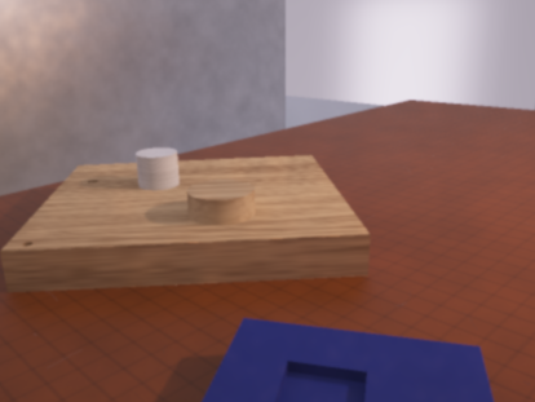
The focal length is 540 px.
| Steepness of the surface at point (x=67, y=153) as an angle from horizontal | 90° |
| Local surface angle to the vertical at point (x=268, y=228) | 90° |
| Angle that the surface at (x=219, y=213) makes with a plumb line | 0° |
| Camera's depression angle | 19° |
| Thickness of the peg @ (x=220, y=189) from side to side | 4cm |
